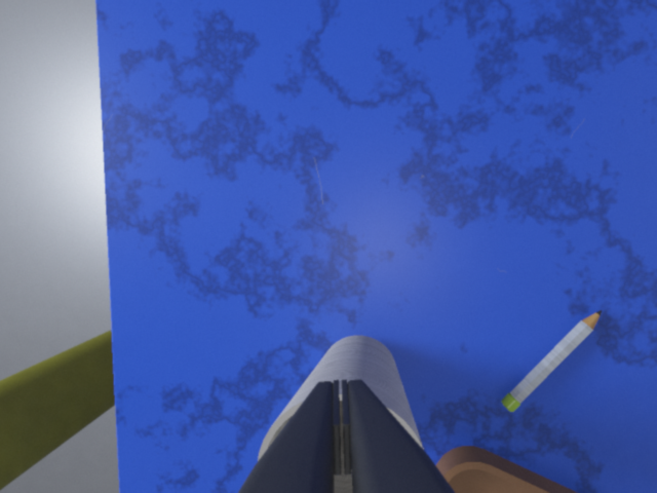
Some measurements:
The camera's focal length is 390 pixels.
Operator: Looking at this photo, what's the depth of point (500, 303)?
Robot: 267mm
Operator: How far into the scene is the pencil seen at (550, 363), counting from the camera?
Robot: 256mm
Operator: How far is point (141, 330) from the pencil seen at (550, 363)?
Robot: 295mm
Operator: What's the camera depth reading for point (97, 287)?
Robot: 1203mm
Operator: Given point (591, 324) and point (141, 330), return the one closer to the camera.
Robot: point (591, 324)
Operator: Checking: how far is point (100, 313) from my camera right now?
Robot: 1211mm
